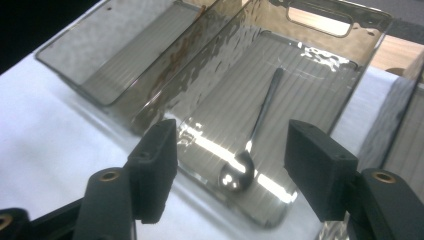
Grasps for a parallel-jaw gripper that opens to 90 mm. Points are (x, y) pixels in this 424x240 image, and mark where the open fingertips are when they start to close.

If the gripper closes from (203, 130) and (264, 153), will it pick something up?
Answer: No

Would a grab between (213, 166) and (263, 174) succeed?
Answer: Yes

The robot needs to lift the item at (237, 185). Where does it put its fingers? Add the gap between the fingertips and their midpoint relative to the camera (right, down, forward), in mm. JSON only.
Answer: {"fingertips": [[217, 160], [263, 184]], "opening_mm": 58, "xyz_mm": [31, 58, 242]}

